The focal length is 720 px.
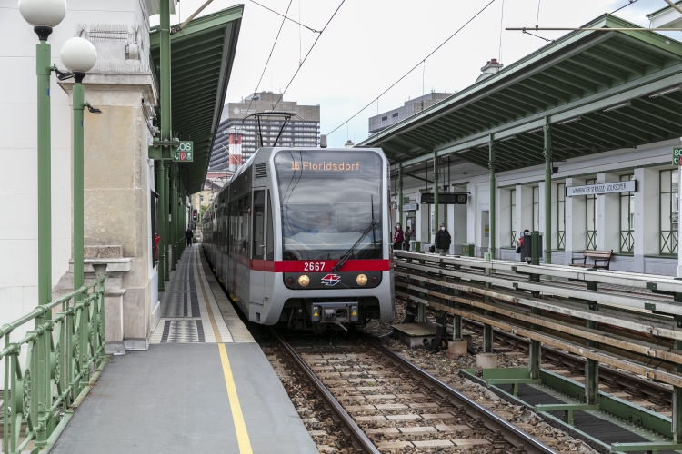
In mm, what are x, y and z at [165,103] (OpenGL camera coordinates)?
(-3017, 2124, -12414)

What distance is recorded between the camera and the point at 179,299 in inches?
661

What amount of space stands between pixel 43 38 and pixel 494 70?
1046 inches

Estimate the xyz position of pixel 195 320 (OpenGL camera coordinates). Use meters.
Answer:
(-2.57, -1.67, -12.77)

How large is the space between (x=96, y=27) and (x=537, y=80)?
1204 cm

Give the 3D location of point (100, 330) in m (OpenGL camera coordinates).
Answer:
(-2.71, -1.16, -8.11)

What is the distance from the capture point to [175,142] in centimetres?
1154

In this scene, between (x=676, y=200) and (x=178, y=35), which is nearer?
(x=178, y=35)

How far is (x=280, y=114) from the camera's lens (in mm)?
17281

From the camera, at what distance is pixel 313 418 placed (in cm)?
752

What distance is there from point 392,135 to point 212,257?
8.41m

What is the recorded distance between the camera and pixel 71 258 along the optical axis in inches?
369

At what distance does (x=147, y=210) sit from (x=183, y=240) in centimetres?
4283

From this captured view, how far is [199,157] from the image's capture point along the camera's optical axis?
3878 centimetres

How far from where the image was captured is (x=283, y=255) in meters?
10.8

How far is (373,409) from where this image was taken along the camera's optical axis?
794cm

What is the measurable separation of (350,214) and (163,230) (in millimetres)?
11112

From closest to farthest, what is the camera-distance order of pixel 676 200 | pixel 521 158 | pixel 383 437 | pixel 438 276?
1. pixel 383 437
2. pixel 438 276
3. pixel 676 200
4. pixel 521 158

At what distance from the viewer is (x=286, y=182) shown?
1114 cm

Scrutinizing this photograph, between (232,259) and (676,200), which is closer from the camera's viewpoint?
(232,259)

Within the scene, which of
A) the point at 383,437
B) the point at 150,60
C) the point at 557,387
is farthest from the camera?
the point at 150,60

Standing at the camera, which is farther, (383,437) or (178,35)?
(178,35)

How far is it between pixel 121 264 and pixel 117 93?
2.22 metres
